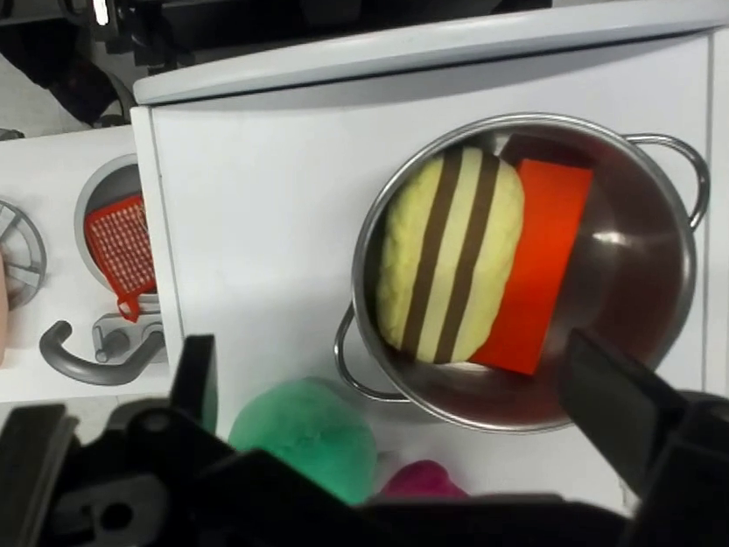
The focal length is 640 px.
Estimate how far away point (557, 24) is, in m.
0.240
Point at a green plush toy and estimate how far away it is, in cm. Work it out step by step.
Pixel: (304, 438)
Edges: (253, 399), (377, 460)
Apparent size = √((377 - 253)² + (460 - 399)²) = 138 px
Actual size ≈ 6.2 cm
Distance from the camera = focal length × actual size / apparent size = 640 × 6.2 / 138 = 28.8 cm
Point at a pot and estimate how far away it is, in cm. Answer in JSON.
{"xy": [646, 262], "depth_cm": 25.8}
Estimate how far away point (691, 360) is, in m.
0.297
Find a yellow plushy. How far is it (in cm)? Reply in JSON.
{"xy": [449, 254], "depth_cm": 24.8}
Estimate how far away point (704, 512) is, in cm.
8.4
